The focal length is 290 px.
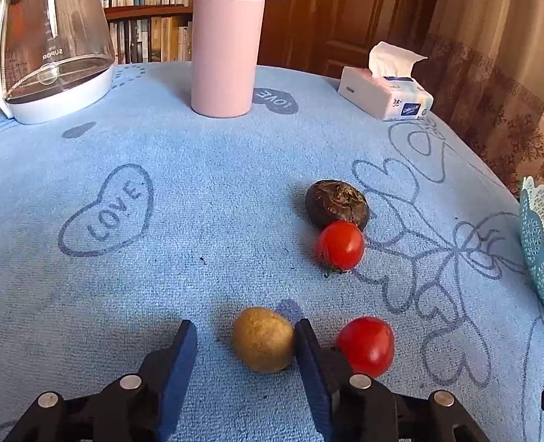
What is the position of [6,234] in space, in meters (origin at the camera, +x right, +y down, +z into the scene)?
(-0.168, 0.003, 0.125)

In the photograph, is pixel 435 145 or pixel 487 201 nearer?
pixel 487 201

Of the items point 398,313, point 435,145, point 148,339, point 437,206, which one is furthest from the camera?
point 435,145

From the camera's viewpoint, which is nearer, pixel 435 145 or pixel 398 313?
pixel 398 313

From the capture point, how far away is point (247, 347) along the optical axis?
4.03 inches

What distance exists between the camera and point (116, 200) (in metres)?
0.164

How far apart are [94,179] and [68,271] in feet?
0.256

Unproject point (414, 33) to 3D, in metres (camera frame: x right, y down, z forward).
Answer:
(0.620, -0.812, 0.924)

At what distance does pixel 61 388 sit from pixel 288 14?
1.286 metres

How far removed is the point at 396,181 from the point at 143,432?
0.823 feet

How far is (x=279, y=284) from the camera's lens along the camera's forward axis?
0.146m

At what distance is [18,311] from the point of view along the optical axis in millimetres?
98

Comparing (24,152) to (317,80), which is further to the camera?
(317,80)

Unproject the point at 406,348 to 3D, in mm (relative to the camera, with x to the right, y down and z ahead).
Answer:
(74, 65, 131)

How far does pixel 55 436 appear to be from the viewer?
0.038m

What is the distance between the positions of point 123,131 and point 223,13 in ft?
0.444

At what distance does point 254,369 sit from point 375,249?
0.369 feet

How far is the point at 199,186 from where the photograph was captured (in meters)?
0.186

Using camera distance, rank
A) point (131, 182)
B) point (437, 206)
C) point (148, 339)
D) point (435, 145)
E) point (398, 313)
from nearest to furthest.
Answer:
1. point (148, 339)
2. point (398, 313)
3. point (131, 182)
4. point (437, 206)
5. point (435, 145)

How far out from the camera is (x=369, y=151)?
26.5cm

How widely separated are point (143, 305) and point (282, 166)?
143 millimetres

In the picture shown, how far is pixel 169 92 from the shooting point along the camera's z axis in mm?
294

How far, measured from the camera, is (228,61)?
0.230m
